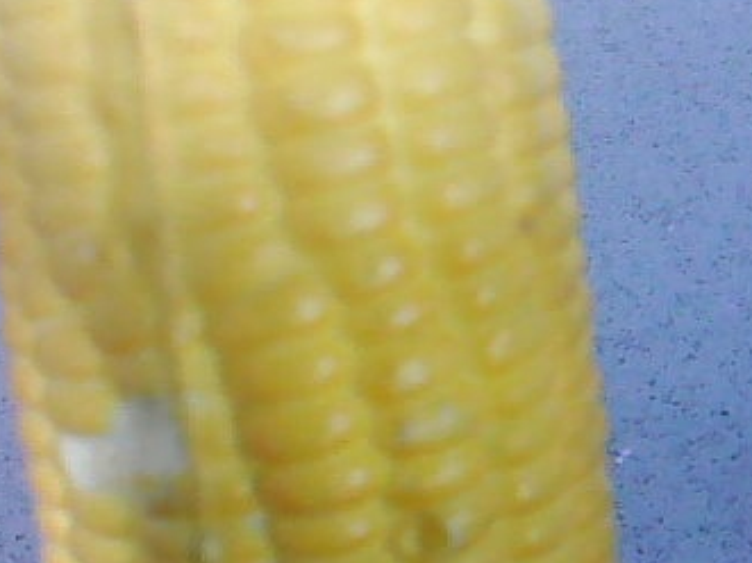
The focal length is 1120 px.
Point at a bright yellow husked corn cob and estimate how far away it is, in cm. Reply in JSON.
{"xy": [273, 132], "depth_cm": 7.4}
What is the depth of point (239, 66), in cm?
7.3
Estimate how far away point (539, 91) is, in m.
0.083
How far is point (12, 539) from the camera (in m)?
0.426
